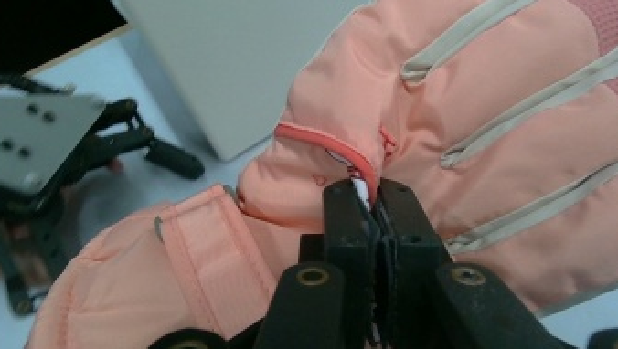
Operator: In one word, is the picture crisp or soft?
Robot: Soft
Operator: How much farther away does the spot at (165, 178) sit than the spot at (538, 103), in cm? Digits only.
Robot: 22.1
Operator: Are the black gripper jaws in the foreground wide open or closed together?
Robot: Closed together
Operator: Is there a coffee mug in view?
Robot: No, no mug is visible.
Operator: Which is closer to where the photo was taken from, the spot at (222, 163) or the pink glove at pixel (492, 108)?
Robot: pink glove at pixel (492, 108)
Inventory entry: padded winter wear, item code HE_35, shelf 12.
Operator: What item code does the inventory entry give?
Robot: The item code is HE_35.
